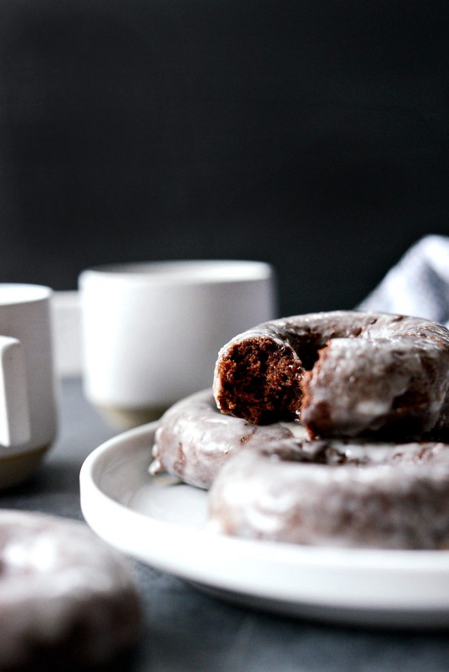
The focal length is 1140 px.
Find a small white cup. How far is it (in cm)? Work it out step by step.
Position in the image: (163, 329)
Endpoints: (83, 379), (268, 264)
Size in pixels = sqrt((268 - 83)^2 + (379 - 264)^2) = 218 px
Real size ≈ 10.0 cm
Depth = focal length * real size / size in pixels = 1140 * 10.0 / 218 = 52.3 cm
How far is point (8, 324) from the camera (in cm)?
43.8
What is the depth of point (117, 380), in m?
0.53
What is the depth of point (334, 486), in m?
0.33
